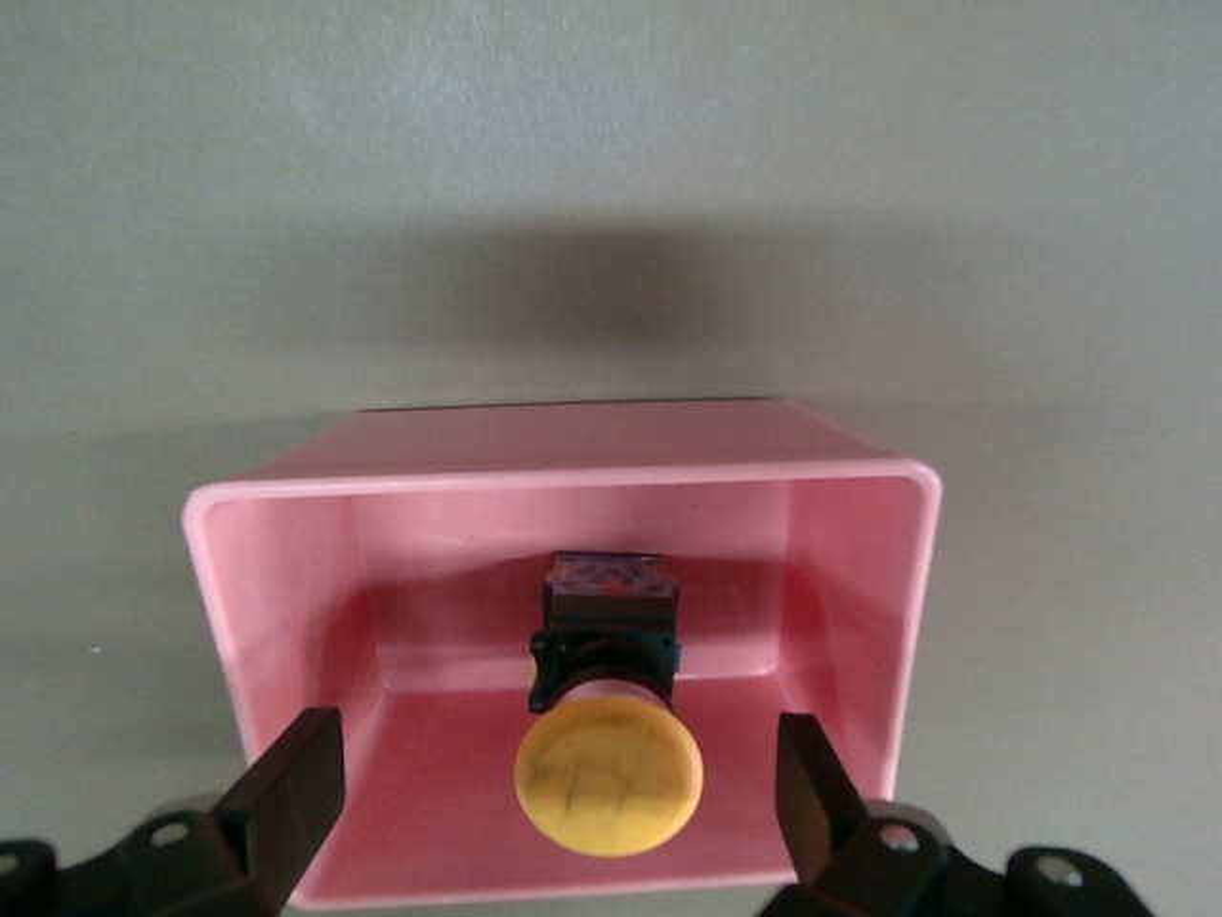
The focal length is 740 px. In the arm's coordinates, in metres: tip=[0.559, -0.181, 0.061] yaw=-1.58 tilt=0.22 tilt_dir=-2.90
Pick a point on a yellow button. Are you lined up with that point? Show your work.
Yellow button: pixel (608, 774)
Spot straight below the gripper: (567, 730)
Gap right in the image ≈ 0.008 m
Gap up in the image ≈ 0.002 m
Image right, in the arm's axes = (cos(yaw), sin(yaw)) = (cos(-1.58), sin(-1.58)) = (-0.009, -1.000)
Image up, in the arm's axes = (-sin(yaw), cos(yaw)) = (1.000, -0.009)
Move = gap right · image right + gap up · image up = 0.008 · (-0.009, -1.000) + 0.002 · (1.000, -0.009) = (0.002, -0.008) m
Goal = tip + move = (0.559, -0.181) + (0.002, -0.008) = (0.561, -0.189) m
Length of the move = √(0.002² + (-0.008)²) = 0.008 m
Lined up (within 0.02 m)? 0.008 < 0.02, so yes
